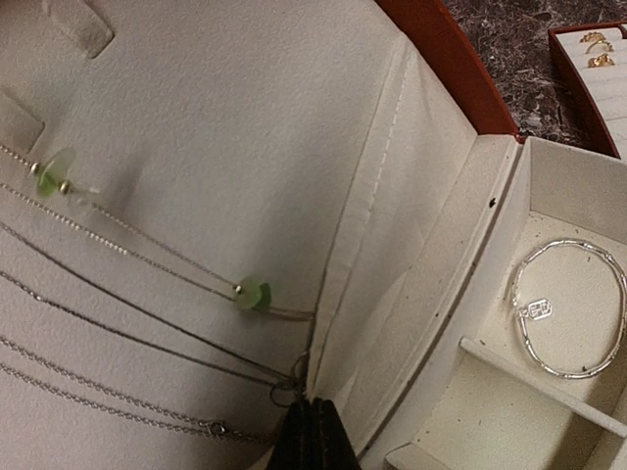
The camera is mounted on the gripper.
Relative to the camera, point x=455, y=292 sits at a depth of 10.5 centimeters.
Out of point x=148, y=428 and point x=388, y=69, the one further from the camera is point x=388, y=69.
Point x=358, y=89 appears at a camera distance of 9.2 centimeters.
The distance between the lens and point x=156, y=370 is 7.4 centimeters.
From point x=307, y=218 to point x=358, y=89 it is 4.1 centimeters.
